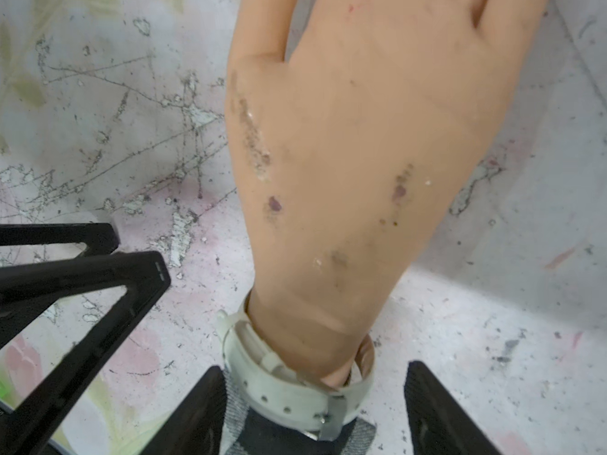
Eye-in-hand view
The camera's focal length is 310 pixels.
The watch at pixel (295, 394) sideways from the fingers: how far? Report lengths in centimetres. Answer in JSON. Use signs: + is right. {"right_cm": -0.5}
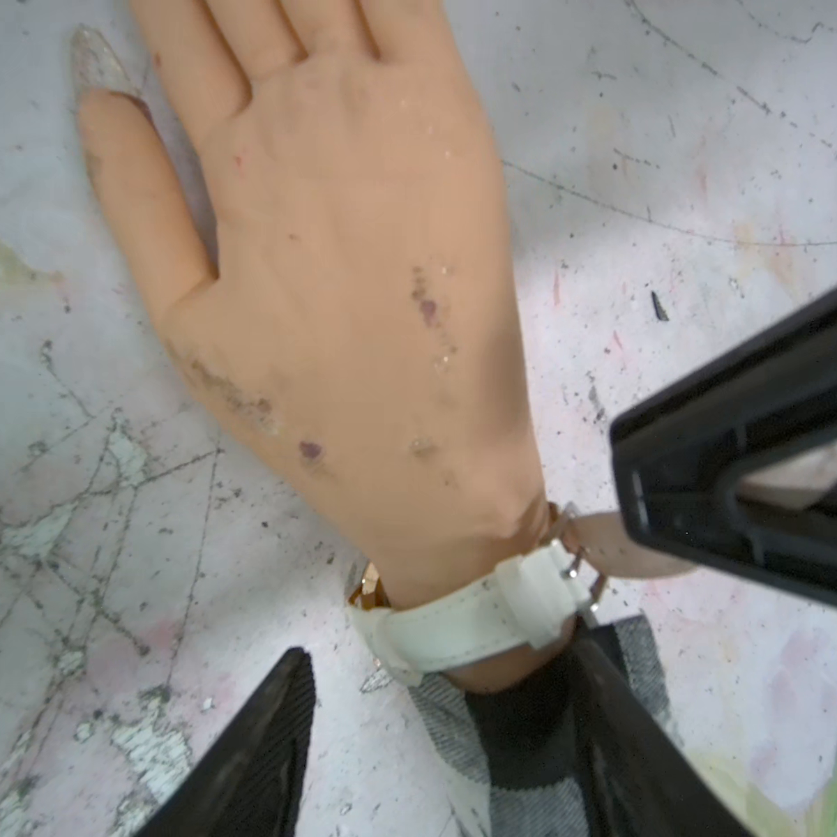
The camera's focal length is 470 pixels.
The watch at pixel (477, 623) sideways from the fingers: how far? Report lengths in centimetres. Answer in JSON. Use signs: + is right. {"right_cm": 0.7}
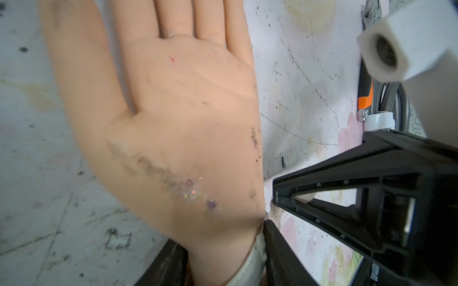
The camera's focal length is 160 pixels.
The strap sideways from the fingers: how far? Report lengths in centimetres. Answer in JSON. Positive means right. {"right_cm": 1.5}
